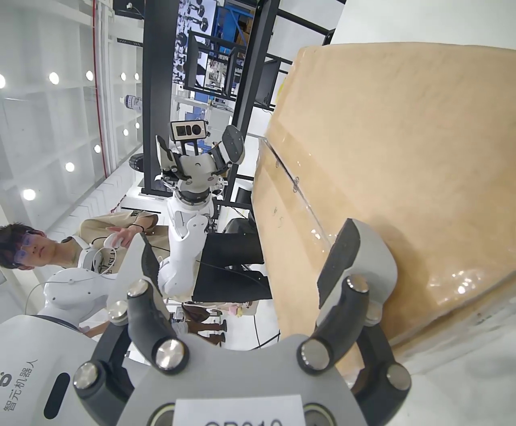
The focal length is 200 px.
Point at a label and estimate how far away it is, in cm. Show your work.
Location: (269, 410)
Edge pixels: (174, 410), (303, 410)
Size in the image = 303 − 174 = 129 px
True size ≈ 3.1 cm
Distance from the camera = focal length × true size / size in the image = 200 × 3.1 / 129 = 4.8 cm
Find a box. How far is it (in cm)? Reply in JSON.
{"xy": [400, 138], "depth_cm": 9.0}
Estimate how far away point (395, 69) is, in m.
0.10
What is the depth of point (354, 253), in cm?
8.0
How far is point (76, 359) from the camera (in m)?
0.33
